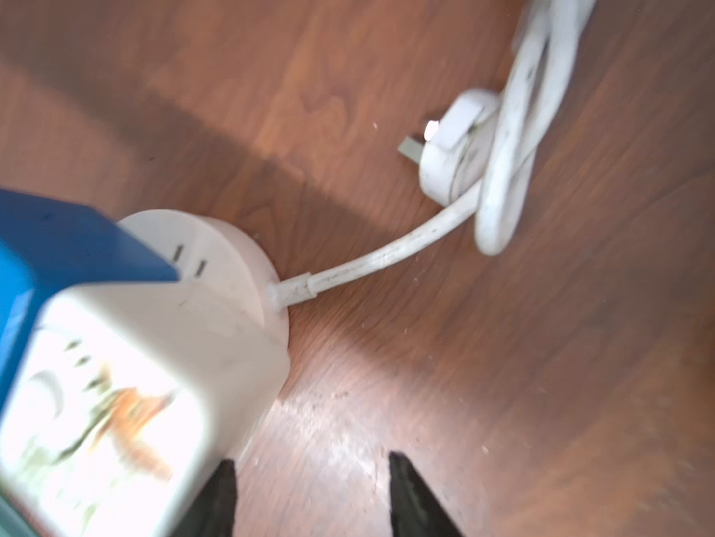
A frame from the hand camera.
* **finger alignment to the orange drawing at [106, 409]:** left: 5.4 cm, up: 2.7 cm
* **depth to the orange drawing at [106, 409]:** 8.2 cm
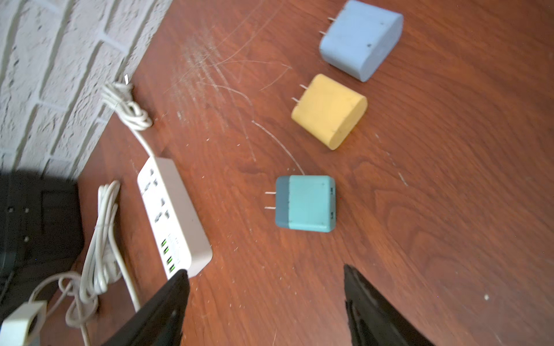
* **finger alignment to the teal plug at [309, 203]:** right: 2.8 cm, up: 0.2 cm
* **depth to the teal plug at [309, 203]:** 14.6 cm
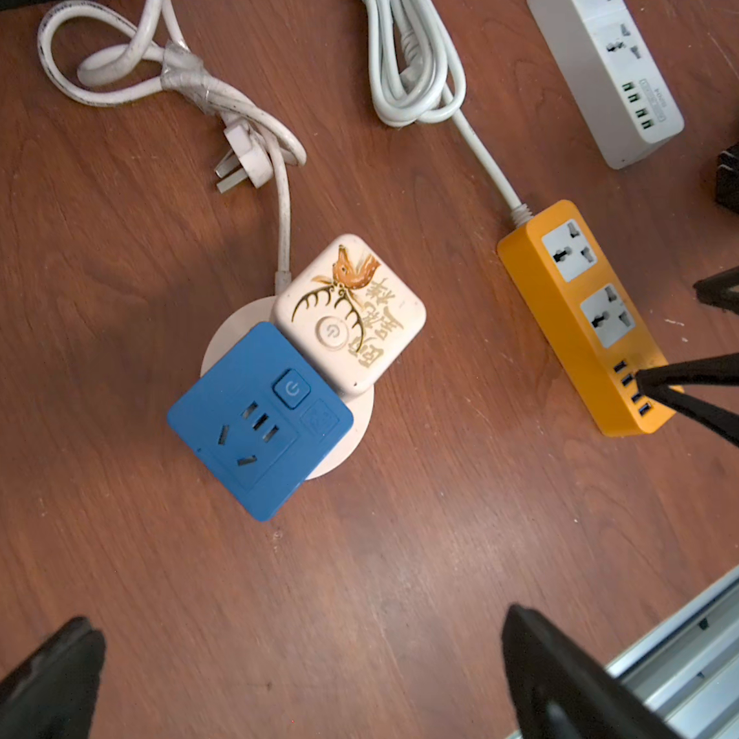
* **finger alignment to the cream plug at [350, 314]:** right: 1.8 cm, up: 2.2 cm
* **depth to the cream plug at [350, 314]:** 19.6 cm
